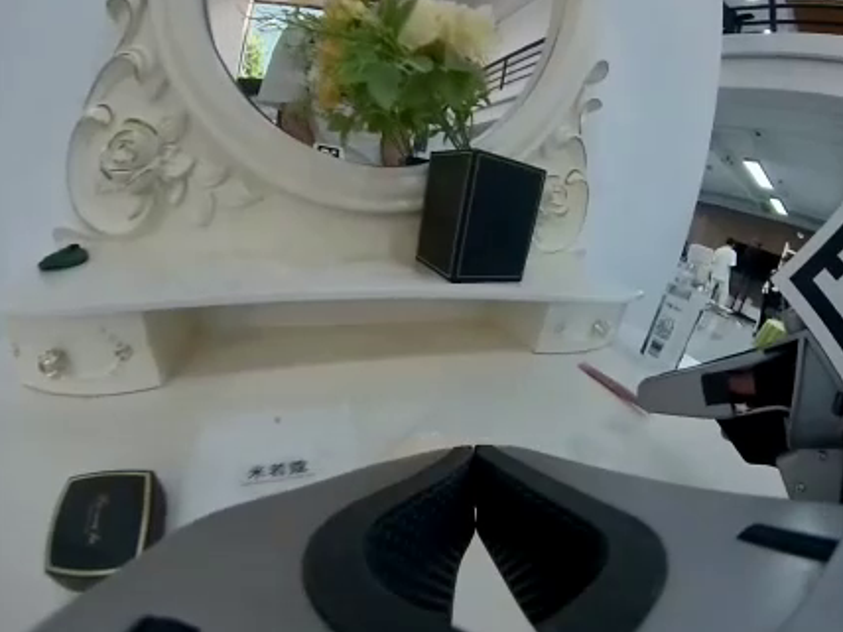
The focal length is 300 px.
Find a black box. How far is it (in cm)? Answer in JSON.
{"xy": [481, 207], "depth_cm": 25.1}
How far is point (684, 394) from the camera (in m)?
0.159
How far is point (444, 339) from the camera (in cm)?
35.6
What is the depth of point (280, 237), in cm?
27.9
